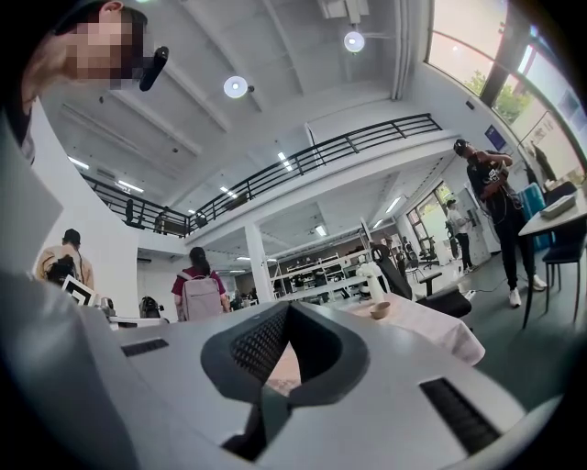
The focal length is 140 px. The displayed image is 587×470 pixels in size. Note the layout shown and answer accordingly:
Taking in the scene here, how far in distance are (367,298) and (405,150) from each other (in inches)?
110.72

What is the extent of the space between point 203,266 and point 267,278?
1.453 metres

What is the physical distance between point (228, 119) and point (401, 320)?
6.034m

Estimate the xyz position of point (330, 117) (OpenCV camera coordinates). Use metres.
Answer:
(1.084, -3.267, 3.149)

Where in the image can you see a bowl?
(380,310)

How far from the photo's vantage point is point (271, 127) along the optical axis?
3580mm

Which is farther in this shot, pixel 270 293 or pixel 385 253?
pixel 270 293

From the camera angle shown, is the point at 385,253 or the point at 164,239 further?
the point at 164,239

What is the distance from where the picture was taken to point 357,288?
8.377 feet

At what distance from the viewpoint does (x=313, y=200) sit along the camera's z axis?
258.9cm

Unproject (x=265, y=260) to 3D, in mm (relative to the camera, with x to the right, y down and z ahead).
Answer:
(-531, 542, 2701)

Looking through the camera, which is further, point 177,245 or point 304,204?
point 177,245

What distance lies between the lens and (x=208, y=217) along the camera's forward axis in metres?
3.995

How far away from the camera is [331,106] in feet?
9.936

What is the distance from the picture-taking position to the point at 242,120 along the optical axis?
12.856ft

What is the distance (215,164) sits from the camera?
13.502 ft

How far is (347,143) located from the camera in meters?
2.691

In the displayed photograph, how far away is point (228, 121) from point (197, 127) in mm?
1124
